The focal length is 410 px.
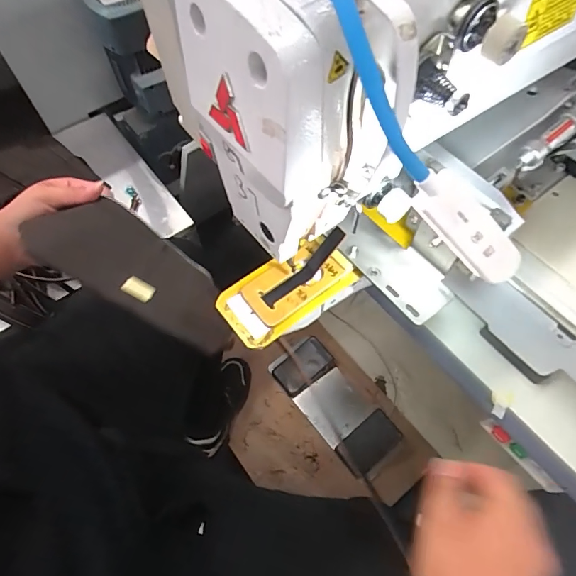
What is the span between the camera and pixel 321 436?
3.448ft

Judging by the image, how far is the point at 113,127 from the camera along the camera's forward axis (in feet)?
3.483

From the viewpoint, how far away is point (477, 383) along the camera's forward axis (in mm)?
486

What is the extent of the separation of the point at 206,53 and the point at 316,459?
986 mm

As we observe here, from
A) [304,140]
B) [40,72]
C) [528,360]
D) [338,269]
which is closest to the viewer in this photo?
[304,140]

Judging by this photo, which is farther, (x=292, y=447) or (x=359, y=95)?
(x=292, y=447)

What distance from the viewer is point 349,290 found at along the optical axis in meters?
0.445

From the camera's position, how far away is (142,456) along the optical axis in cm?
48.3

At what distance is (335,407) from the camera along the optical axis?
1.073m

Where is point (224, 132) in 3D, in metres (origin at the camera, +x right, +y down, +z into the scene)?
(-0.037, -0.090, 0.239)

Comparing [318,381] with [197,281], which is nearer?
[197,281]

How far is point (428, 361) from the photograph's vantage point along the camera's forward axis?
1133 millimetres

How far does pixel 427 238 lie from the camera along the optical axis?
38.4cm

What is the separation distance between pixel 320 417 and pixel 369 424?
4.91 inches

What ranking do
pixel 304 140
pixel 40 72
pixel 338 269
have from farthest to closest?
pixel 40 72 > pixel 338 269 > pixel 304 140

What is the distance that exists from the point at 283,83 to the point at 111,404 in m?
0.569

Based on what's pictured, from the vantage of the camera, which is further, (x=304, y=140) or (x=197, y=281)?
(x=197, y=281)

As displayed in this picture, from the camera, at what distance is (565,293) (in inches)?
15.83

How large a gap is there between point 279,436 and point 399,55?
1003 millimetres

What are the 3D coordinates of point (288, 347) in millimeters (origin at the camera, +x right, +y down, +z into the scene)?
(1, 162, 1116)

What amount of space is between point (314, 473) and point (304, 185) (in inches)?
36.88

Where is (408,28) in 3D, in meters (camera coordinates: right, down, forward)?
(0.047, -0.100, 0.159)

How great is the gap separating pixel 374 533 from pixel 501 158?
0.419 metres
